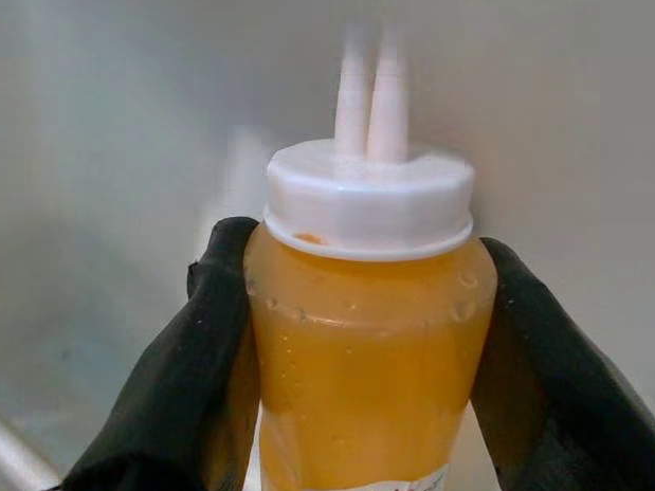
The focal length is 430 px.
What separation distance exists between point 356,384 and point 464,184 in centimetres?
3.4

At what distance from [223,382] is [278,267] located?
0.02 m

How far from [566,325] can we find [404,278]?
0.03m

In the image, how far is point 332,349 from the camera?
0.204ft

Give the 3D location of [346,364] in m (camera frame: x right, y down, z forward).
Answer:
(0.003, 0.018, 0.063)

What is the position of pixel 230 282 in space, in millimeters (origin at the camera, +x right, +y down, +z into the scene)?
(-15, 6, 67)

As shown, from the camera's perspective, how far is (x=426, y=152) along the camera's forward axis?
70mm

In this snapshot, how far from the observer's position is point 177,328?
6.1 cm

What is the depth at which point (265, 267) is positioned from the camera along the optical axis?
2.64 inches

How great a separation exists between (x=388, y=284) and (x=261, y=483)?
5.7 centimetres

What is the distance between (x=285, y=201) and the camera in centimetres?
6.5

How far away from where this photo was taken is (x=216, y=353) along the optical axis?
58 mm

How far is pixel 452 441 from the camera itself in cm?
8.1

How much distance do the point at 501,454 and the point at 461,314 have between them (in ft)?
0.10

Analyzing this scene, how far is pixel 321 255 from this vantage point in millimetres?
63

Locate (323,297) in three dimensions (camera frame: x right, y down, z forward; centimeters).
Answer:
(-0.1, 0.8, 6.2)

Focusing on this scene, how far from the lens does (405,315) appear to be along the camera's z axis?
0.200ft

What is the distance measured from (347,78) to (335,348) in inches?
1.71
